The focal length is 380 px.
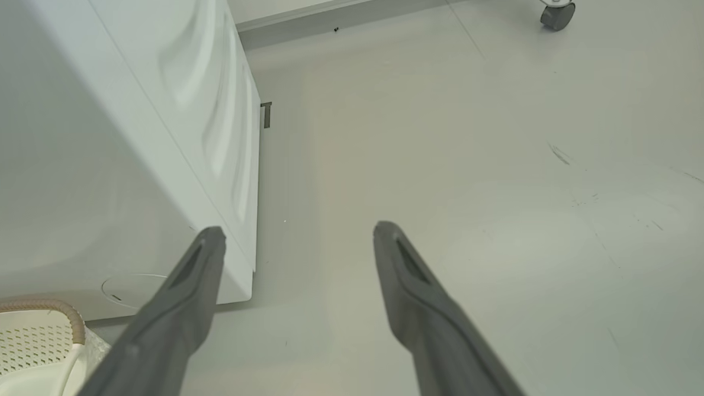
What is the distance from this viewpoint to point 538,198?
0.565 m

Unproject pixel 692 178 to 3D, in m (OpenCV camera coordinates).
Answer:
(0.462, -0.026, 0.556)

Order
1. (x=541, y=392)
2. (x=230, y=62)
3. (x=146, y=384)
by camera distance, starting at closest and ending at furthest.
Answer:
1. (x=146, y=384)
2. (x=541, y=392)
3. (x=230, y=62)

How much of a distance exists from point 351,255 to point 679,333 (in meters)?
0.369

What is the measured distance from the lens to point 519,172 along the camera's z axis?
0.595 m

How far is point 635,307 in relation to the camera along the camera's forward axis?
0.460 meters

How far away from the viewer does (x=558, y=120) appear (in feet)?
2.133

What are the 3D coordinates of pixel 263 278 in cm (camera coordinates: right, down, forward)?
(-12.4, 11.3, 52.2)

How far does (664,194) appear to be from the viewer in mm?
547

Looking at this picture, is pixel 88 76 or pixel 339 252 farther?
pixel 339 252

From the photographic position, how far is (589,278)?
48.7 cm

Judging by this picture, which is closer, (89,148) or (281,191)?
(89,148)

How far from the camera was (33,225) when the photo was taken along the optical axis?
0.302 m

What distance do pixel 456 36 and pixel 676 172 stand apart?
46.4 centimetres

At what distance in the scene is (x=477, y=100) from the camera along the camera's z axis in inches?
27.56

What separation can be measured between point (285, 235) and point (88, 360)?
0.963 ft

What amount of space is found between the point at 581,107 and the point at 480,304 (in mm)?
400
